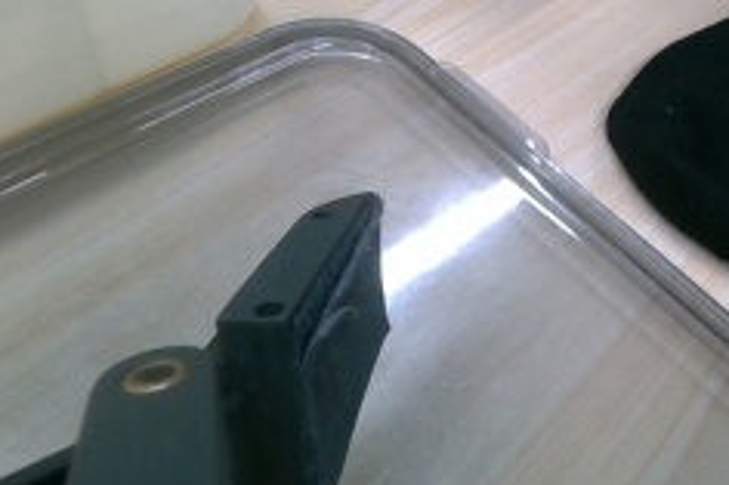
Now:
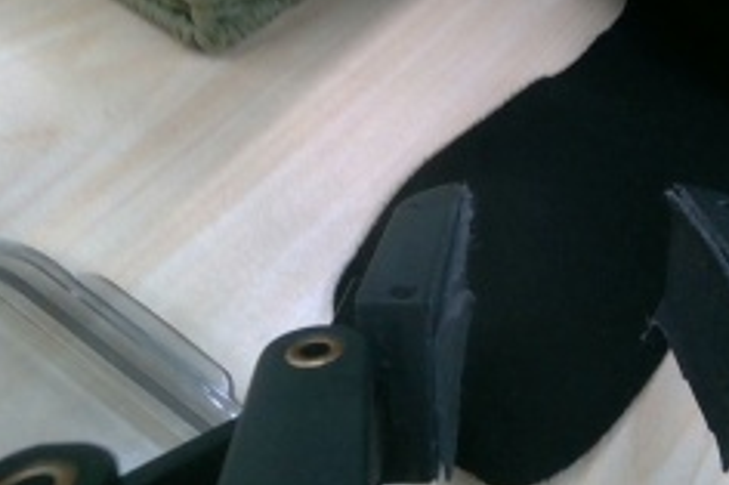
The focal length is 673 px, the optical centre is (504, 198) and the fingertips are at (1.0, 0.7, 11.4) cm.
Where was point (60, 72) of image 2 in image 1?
out of view
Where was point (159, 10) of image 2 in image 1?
out of view
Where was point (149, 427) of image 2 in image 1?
[480, 167]
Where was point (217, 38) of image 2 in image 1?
out of view
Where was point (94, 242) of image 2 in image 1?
[435, 49]
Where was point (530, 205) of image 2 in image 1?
out of view
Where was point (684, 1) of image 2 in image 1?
out of view
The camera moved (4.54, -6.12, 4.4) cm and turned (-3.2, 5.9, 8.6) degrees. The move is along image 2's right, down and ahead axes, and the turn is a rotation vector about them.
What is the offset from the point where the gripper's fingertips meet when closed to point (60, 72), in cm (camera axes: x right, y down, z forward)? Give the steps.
In image 1: out of view, so can't triangulate
Estimated depth ≈ 17.9 cm
Right of the camera ≈ -12.0 cm
Down from the camera ≈ -3.4 cm
Offset = (right, down, depth) − fingertips = (-12.0, -3.4, 17.9) − (1.0, 0.7, 11.4) = (-13.0, -4.1, 6.5) cm
Between the fingers? no
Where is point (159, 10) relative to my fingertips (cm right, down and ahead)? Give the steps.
In image 1: out of view, so can't triangulate
Estimated depth ≈ 18.9 cm
Right of the camera = (x − centre x) × depth / focal length = (159 − 504) × 18.9 / 673 = -9.7 cm
Down from the camera = (y − centre y) × depth / focal length = (10 − 198) × 18.9 / 673 = -5.3 cm
Offset = (right, down, depth) − fingertips = (-9.7, -5.3, 18.9) − (1.0, 0.7, 11.4) = (-10.7, -6.0, 7.5) cm
Between the fingers? no
